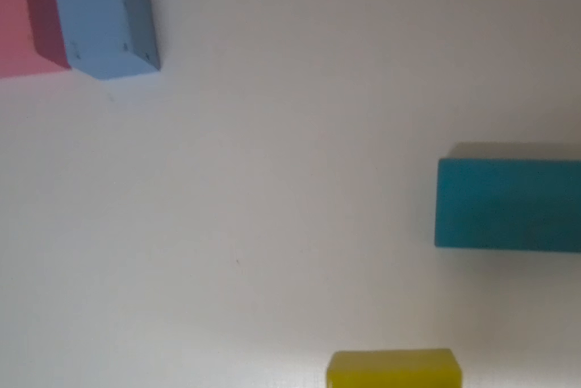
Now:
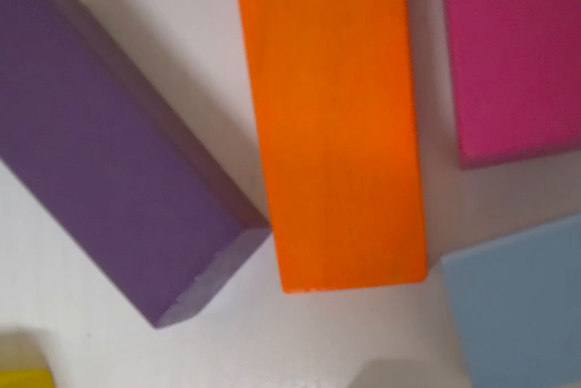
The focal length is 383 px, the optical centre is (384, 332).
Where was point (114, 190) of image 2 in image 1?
out of view
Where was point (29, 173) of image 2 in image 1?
out of view
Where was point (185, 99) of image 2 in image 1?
out of view
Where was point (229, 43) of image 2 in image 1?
out of view
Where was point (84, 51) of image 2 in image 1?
out of view
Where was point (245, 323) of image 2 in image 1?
out of view
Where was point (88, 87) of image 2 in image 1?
out of view
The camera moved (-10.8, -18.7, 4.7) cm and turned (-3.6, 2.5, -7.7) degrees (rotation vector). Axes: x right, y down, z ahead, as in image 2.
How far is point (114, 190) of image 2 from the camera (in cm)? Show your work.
Match in image 1: out of view, so can't triangulate
Depth by eye ≈ 7.3 cm
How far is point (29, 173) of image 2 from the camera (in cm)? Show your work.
Match in image 1: out of view, so can't triangulate
Depth by eye ≈ 7.2 cm
